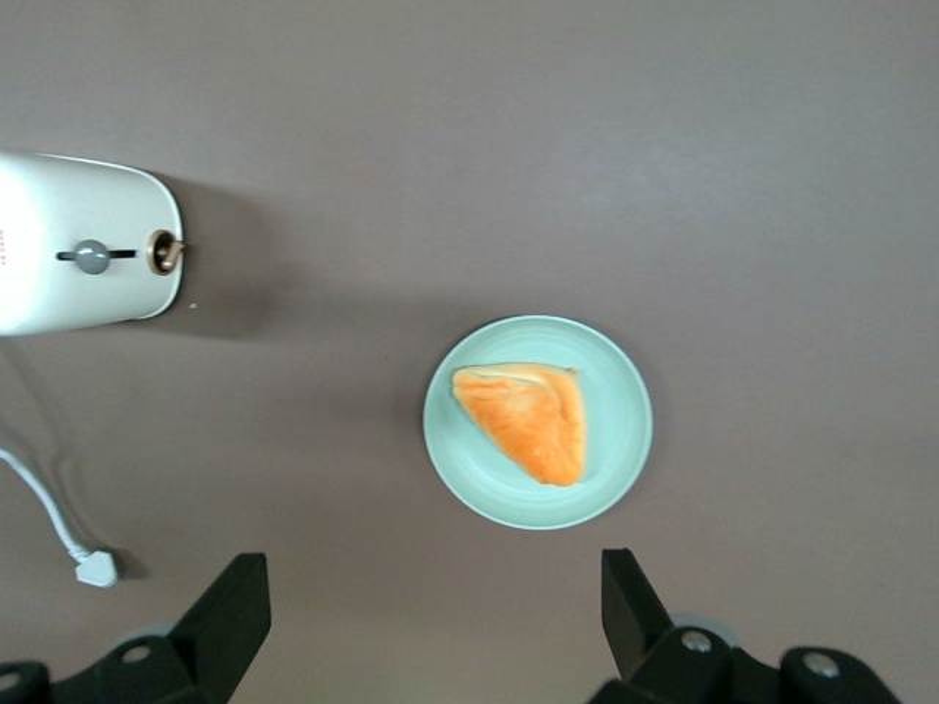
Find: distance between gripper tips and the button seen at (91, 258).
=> approximately 37.3 cm
